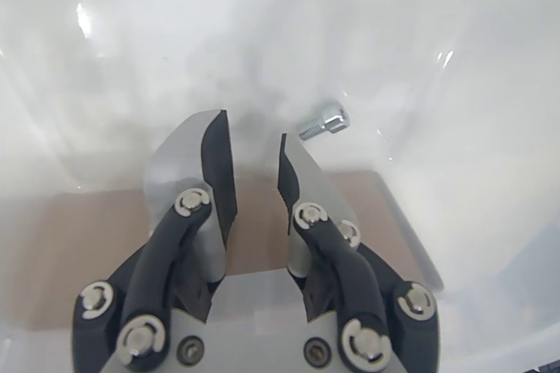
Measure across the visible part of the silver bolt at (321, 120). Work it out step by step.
Actual size ≈ 2.2 cm
Opposite edges: (297, 128), (346, 113)
Size in pixels = √((346 − 297)² + (128 − 113)²) = 51 px
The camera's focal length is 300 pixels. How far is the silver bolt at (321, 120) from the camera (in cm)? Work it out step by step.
Depth = focal length × actual size ÷ size in pixels = 300 × 2.2 ÷ 51 = 12.9 cm
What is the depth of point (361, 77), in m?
0.125
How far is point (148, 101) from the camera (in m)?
0.117
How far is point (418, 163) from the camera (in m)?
0.175
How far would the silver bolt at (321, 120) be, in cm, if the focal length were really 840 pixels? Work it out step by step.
Depth = focal length × actual size ÷ size in pixels = 840 × 2.2 ÷ 51 = 36.2 cm
